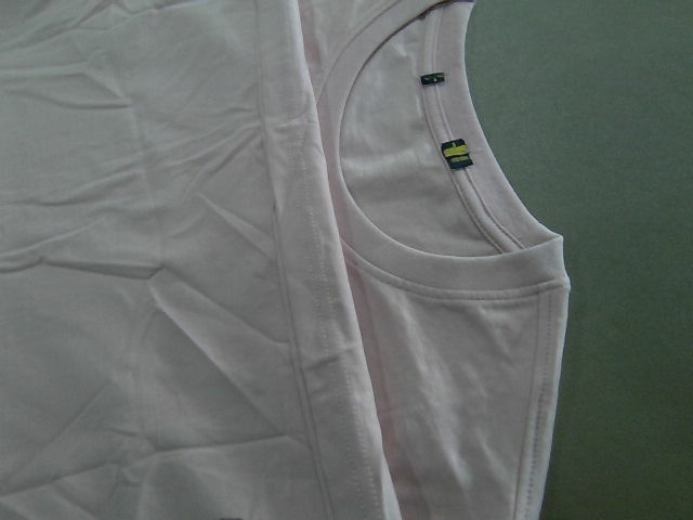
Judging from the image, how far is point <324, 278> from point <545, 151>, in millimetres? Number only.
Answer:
125
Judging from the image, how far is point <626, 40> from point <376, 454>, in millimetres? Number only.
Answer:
241
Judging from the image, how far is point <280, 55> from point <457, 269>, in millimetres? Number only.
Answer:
167
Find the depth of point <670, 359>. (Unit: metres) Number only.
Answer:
0.202
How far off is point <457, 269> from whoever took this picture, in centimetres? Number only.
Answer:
23.0
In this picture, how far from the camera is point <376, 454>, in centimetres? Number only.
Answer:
20.7
